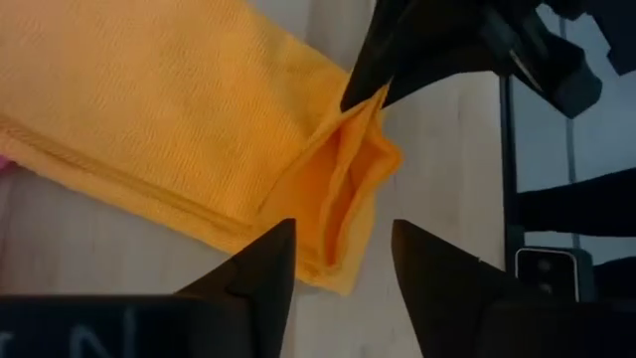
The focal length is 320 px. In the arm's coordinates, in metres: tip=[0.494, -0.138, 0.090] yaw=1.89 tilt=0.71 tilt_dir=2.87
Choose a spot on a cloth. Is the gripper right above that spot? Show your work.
Cloth: pixel (171, 112)
Spot straight below the gripper: (275, 245)
Gap right in the picture ≈ -0.061 m
Gap up in the picture ≈ 0.065 m
Picture right, in the arm's axes = (cos(yaw), sin(yaw)) = (cos(1.89), sin(1.89)) = (-0.314, 0.949)
Picture up, in the arm's axes = (-sin(yaw), cos(yaw)) = (-0.949, -0.314)
Move = gap right * picture right + gap up * picture up = -0.061 * (-0.314, 0.949) + 0.065 * (-0.949, -0.314) = (-0.043, -0.078) m
Goal = tip + move = (0.494, -0.138) + (-0.043, -0.078) = (0.451, -0.216) m
Length of the move = sqrt((-0.043)^2 + (-0.078)^2) = 0.089 m
Lined up (within 0.02 m)? 0.089 >= 0.02, so no
